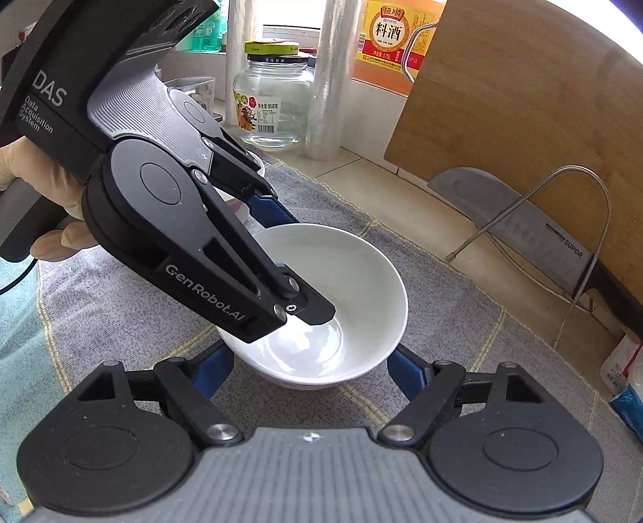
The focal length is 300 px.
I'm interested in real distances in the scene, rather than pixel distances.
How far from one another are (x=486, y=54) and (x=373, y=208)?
202 millimetres

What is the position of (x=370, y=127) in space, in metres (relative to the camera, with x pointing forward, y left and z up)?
(0.357, -0.077, 0.187)

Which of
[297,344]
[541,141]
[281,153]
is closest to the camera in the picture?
[297,344]

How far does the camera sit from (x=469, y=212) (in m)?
0.243

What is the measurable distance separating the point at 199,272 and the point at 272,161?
0.980ft

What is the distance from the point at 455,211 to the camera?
33.1 centimetres

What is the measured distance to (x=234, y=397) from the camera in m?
0.153

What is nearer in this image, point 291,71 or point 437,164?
point 437,164

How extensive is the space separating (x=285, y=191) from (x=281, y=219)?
139 mm

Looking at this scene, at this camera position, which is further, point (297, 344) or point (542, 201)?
point (542, 201)

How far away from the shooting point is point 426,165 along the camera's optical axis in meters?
0.254

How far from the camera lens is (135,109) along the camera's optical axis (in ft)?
0.280

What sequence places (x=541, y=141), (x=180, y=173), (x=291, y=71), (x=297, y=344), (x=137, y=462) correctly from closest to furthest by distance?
(x=137, y=462) < (x=180, y=173) < (x=297, y=344) < (x=541, y=141) < (x=291, y=71)

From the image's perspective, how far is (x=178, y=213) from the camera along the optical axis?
7.8 cm

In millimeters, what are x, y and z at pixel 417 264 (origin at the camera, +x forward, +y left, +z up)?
(252, -93, 5)

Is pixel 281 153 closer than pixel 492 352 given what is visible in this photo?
No

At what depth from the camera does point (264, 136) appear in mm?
363

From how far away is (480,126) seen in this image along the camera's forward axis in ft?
0.700

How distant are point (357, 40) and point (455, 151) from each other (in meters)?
0.169

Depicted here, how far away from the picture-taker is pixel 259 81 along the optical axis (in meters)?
0.315

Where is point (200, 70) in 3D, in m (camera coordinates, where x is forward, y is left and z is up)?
(0.533, 0.248, 0.450)

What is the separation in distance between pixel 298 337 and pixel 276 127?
0.294m
